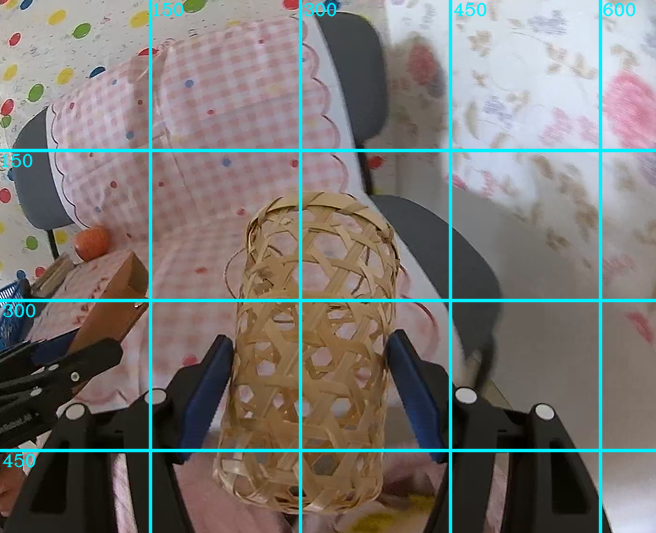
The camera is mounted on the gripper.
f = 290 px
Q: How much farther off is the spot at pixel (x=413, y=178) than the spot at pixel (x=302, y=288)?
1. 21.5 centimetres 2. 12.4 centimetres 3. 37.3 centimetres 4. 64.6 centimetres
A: 4
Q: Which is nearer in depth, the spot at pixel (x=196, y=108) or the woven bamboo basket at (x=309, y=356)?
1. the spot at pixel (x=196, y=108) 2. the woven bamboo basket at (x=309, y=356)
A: 2
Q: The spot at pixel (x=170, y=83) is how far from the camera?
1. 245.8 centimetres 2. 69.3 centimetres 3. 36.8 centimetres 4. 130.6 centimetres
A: 3
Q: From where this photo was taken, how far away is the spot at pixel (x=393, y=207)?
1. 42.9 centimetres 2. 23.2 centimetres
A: 1
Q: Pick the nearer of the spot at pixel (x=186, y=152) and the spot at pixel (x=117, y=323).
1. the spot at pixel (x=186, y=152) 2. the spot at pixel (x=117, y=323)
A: 2
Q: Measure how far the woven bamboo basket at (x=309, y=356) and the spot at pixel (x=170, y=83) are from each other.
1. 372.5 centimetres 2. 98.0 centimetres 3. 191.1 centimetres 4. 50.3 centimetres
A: 4
